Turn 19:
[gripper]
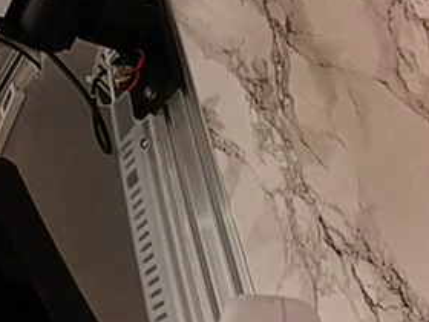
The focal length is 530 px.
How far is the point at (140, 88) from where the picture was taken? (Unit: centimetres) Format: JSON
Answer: {"answer_cm": 49.6}
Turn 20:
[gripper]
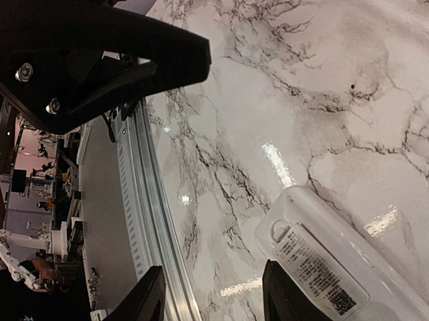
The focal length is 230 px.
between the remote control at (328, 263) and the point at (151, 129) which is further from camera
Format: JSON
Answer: {"answer": "point at (151, 129)"}
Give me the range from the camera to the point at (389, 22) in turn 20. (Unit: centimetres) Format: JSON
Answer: {"answer_cm": 9.5}
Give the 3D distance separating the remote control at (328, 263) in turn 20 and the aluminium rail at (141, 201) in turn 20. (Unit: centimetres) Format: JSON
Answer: {"answer_cm": 26.1}
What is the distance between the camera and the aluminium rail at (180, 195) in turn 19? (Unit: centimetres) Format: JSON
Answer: {"answer_cm": 44.4}
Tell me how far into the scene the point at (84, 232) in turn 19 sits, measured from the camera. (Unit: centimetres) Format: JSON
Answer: {"answer_cm": 56.0}
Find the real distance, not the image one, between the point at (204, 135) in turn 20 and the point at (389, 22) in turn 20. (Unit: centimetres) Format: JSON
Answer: {"answer_cm": 18.1}
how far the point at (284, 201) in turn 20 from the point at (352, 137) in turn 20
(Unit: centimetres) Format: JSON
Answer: {"answer_cm": 5.5}
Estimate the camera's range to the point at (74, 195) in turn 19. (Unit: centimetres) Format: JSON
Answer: {"answer_cm": 59.1}
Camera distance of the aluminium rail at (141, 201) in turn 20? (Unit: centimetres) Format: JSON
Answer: {"answer_cm": 30.6}
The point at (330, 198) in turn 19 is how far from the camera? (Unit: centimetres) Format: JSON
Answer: {"answer_cm": 32.6}
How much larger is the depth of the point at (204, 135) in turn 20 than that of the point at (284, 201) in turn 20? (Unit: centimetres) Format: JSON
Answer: {"answer_cm": 9.5}
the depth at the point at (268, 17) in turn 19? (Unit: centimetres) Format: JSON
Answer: {"answer_cm": 39.4}
